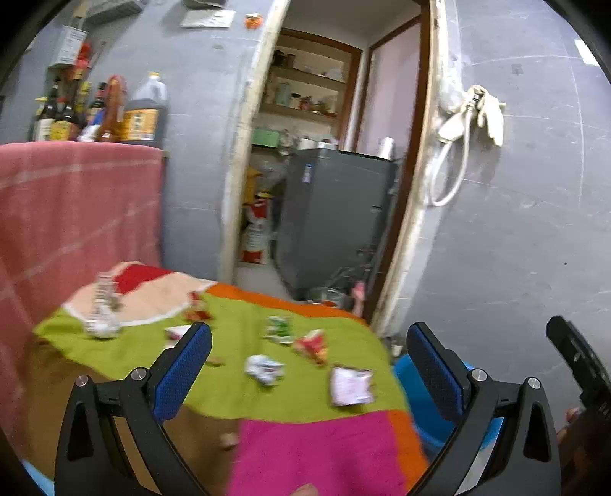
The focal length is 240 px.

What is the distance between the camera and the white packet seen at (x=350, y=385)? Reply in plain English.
Along the camera's viewing axis, the white packet seen at (x=350, y=385) is 24.0 centimetres out.
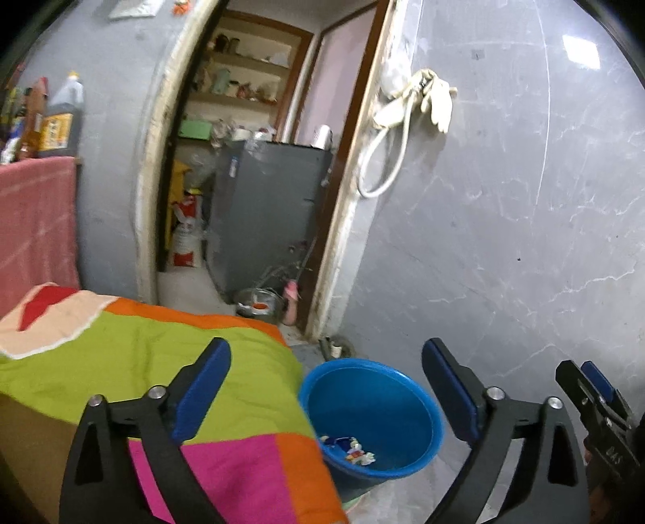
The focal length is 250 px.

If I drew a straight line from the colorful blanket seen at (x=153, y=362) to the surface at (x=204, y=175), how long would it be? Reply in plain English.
As the crow flies, the colorful blanket seen at (x=153, y=362) to the surface at (x=204, y=175) is 153.9 centimetres.
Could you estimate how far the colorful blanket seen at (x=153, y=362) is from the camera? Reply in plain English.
The range from the camera to the colorful blanket seen at (x=153, y=362) is 26.1 centimetres.
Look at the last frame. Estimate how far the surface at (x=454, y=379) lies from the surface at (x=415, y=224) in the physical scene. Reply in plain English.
Measured in 3D, the distance from the surface at (x=415, y=224) to the surface at (x=454, y=379) is 81.1 centimetres.
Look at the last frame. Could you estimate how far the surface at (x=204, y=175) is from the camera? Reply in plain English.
The distance between the lens and the surface at (x=204, y=175) is 145.4 centimetres.
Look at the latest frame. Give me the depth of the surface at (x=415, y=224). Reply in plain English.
The surface at (x=415, y=224) has a depth from the camera of 81.3 centimetres.
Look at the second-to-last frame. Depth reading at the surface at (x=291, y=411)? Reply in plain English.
Along the camera's viewing axis, the surface at (x=291, y=411) is 21.8 centimetres out.
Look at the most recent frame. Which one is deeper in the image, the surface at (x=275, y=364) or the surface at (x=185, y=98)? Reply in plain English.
Checking the surface at (x=185, y=98) against the surface at (x=275, y=364), the farther from the camera turns out to be the surface at (x=185, y=98).
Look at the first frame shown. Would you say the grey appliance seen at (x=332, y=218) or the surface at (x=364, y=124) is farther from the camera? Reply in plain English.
Of the grey appliance seen at (x=332, y=218) and the surface at (x=364, y=124), the more remote from the camera is the surface at (x=364, y=124).
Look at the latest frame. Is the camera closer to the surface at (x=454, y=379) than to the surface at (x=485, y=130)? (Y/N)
Y.
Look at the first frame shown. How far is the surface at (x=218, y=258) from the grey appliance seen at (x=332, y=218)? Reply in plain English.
A straight line from the surface at (x=218, y=258) to the grey appliance seen at (x=332, y=218) would be 65.7 centimetres long.
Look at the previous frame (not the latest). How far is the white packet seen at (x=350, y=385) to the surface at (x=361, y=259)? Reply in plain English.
Between the white packet seen at (x=350, y=385) and the surface at (x=361, y=259), the distance is 109.0 centimetres.
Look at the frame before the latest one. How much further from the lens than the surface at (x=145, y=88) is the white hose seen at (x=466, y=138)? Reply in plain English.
The depth of the white hose seen at (x=466, y=138) minus the depth of the surface at (x=145, y=88) comes out to 21.9 centimetres.
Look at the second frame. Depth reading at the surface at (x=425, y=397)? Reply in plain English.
The distance between the lens and the surface at (x=425, y=397) is 42.2 centimetres.
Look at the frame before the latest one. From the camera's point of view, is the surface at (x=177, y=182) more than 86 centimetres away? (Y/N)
N.
